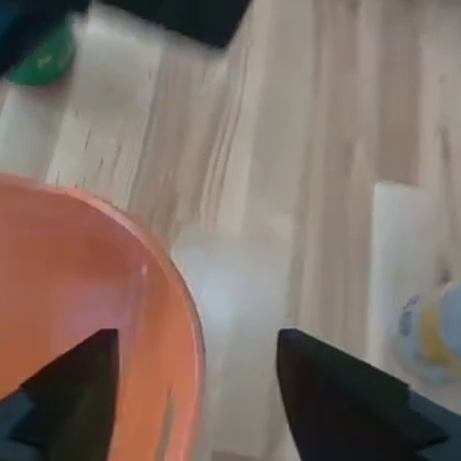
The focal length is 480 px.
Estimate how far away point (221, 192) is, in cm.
32.2
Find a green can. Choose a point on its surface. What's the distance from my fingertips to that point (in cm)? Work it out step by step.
Where the fingertips would meet: pixel (206, 352), depth: about 11.0 cm
Green can: pixel (43, 68), depth: about 32.6 cm
Ahead = object depth - fingertip depth = 32.6 - 11.0 = 21.6 cm
Right of the fingertips: about -9.1 cm
Down from the fingertips: about -15.7 cm
Straight-line distance = sqrt(ahead^2 + right^2 + down^2) = sqrt(21.6^2 + (-9.1)^2 + (-15.7)^2) = 28.2 cm
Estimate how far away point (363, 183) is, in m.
0.329
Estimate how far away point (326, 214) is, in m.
0.321
